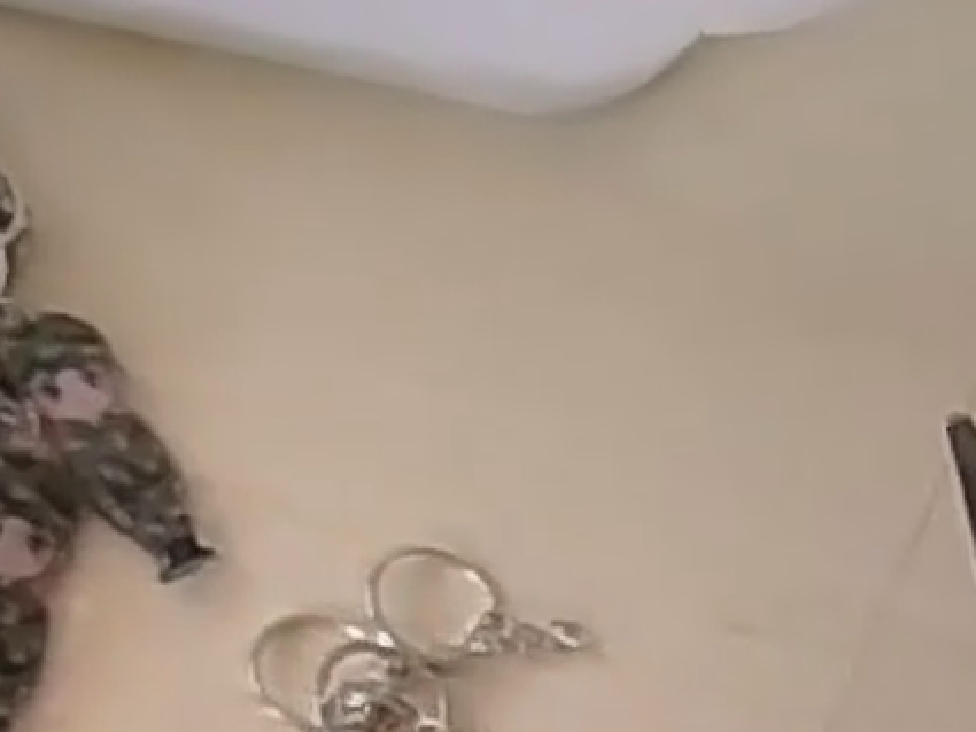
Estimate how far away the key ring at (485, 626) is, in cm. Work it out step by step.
Endpoints: (385, 554), (577, 650)
True span ≈ 3.9 cm
Span in the image = √((577 − 385)² + (650 − 554)²) = 215 px
Focal length ≈ 1800 px
Distance from the camera = focal length × true span ÷ span in the image = 1800 × 3.9 ÷ 215 = 32.7 cm
